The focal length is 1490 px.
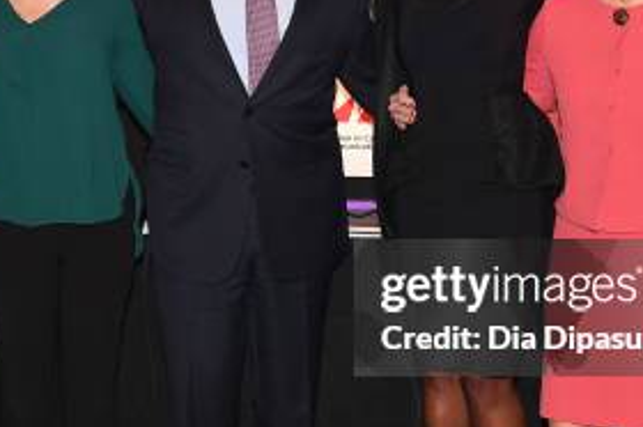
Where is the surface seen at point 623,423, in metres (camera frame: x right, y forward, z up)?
(0.46, 2.33, -0.32)

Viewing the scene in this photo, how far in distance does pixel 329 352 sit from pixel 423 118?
2.00ft

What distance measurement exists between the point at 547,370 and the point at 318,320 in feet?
1.34

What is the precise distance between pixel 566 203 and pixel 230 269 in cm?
56

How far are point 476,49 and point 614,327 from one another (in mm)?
490

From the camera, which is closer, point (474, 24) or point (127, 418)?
point (474, 24)

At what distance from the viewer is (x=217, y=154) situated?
2453mm

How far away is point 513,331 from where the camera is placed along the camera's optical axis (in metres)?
2.53

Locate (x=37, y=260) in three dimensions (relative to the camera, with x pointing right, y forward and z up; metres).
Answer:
(-0.47, 2.44, -0.08)

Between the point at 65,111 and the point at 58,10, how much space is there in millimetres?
166

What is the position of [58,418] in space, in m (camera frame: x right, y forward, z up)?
(-0.45, 2.55, -0.35)

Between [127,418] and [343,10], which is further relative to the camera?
[127,418]

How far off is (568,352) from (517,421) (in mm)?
229

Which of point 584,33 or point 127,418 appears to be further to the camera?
point 127,418

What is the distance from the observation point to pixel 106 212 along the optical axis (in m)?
2.44

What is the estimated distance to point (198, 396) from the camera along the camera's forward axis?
101 inches

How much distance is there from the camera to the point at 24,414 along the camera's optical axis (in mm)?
2517

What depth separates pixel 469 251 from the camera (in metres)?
2.47

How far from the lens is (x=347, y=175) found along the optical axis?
3.39m

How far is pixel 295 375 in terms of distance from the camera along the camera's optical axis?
8.42ft

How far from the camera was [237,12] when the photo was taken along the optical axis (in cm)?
248
